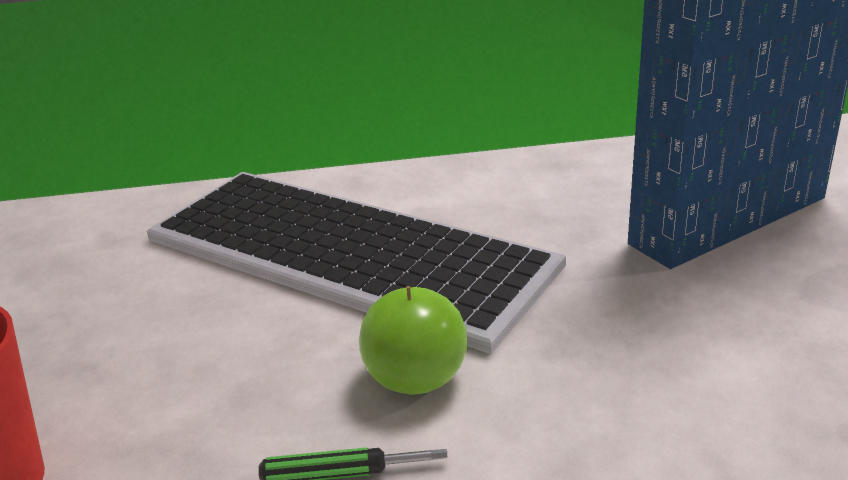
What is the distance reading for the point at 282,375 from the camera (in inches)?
24.37

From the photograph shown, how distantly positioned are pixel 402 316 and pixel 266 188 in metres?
0.324

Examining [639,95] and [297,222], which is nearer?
[639,95]

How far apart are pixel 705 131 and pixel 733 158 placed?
0.164 ft

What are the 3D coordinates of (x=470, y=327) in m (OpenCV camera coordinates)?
(0.034, 0.064, 0.630)

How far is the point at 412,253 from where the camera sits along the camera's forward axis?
717 mm

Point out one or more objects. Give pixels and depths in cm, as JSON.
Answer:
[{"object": "screwdriver", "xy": [338, 463], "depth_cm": 52.3}]

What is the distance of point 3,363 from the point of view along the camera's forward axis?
485 millimetres

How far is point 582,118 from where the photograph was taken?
9.958ft

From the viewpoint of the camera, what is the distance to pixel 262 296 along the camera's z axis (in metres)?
0.707

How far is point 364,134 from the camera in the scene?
303.7 centimetres

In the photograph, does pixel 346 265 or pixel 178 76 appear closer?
pixel 346 265

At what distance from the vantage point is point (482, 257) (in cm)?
70.5

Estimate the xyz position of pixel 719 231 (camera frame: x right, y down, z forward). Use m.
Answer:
(0.246, -0.007, 0.716)

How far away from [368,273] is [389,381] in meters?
0.147

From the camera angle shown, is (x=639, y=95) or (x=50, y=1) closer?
(x=639, y=95)

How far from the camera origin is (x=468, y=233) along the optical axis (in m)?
0.738

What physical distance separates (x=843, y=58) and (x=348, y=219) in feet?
1.437
